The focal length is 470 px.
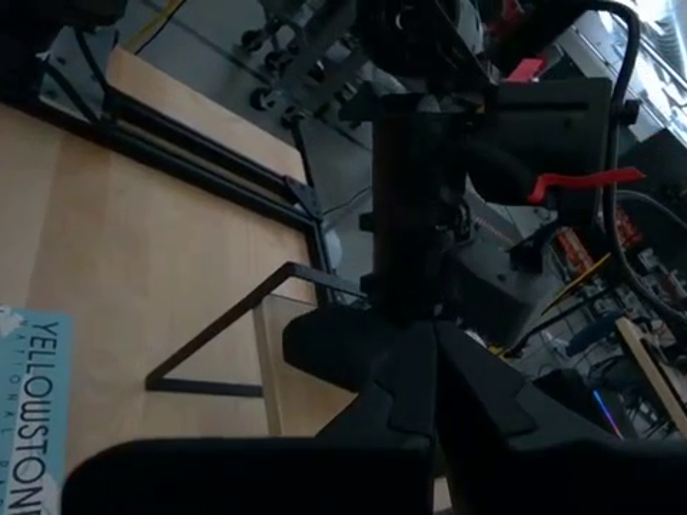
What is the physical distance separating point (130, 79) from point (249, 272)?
27.2cm

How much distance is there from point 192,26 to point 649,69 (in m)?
4.255

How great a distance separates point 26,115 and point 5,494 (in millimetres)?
327

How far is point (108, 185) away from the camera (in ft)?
1.533

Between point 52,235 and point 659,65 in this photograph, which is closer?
point 52,235

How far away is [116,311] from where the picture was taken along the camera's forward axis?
15.74 inches

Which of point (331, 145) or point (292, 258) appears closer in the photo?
point (292, 258)

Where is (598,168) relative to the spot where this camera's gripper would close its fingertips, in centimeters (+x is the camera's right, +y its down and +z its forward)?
(10.3, -6.2, 10.7)

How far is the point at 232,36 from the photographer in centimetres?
270.9

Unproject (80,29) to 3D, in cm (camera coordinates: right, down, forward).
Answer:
(-22.3, -19.5, 41.9)

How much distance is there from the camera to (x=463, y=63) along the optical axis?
9.24 inches

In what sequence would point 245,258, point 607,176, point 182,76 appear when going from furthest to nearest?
1. point 182,76
2. point 245,258
3. point 607,176

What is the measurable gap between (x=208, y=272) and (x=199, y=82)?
1.946 metres

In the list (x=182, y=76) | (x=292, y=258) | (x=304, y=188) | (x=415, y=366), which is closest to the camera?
(x=415, y=366)

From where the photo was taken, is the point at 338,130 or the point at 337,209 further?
the point at 338,130

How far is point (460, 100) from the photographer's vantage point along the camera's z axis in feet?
0.809

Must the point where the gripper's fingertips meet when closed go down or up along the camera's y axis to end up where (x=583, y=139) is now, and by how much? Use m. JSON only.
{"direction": "up", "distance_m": 0.077}

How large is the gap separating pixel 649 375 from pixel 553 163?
6.786ft

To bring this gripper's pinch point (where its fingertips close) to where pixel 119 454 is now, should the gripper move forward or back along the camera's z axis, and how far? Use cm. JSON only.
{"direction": "back", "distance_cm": 7.0}

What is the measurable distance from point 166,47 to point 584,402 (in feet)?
7.702

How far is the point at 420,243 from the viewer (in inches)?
10.49

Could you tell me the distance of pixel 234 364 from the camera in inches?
17.83

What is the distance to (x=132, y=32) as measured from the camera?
203.0 centimetres

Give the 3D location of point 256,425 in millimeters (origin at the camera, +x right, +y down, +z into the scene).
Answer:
(-78, 153, 432)

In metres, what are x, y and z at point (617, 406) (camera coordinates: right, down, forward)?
(1.379, 0.754, 2.212)

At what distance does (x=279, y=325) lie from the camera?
0.306 meters

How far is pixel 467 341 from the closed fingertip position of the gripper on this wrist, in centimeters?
1.8
